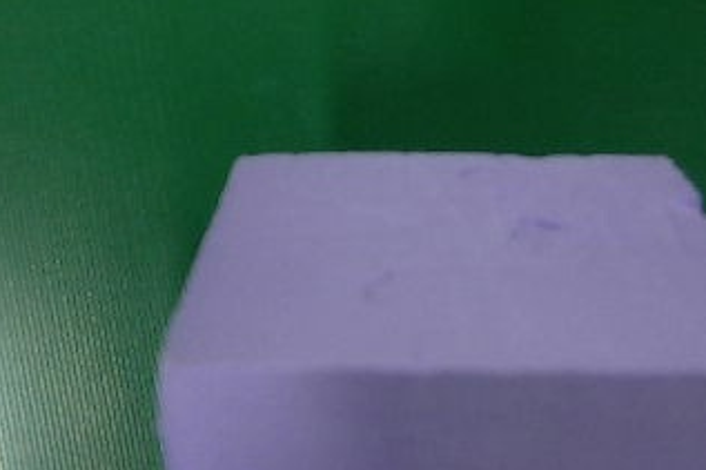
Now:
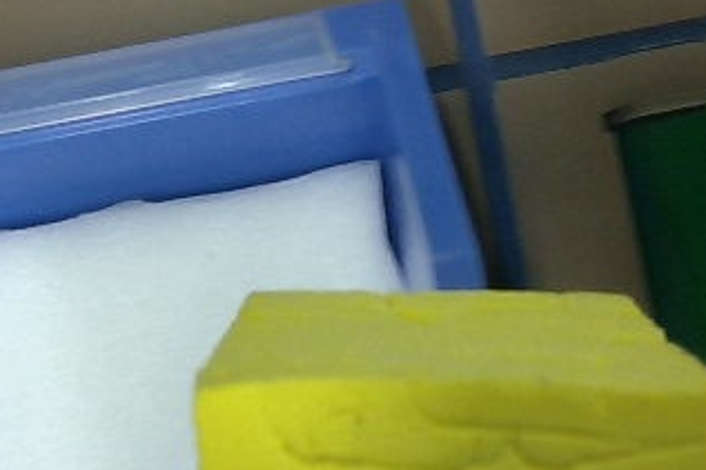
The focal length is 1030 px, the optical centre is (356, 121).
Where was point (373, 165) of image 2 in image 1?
out of view
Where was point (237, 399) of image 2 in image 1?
moved
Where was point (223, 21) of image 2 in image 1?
out of view
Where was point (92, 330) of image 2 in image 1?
out of view
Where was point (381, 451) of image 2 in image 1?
out of view
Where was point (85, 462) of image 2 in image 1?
out of view
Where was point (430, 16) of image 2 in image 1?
out of view
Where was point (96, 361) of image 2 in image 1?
out of view
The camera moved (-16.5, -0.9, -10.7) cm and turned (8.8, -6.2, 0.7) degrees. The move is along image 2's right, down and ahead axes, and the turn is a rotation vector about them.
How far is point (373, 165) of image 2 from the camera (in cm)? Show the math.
In image 1: out of view, so can't triangulate
Estimated depth ≈ 35.3 cm
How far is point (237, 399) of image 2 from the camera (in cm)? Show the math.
In image 1: it moved, so can't triangulate
Estimated depth ≈ 11.4 cm
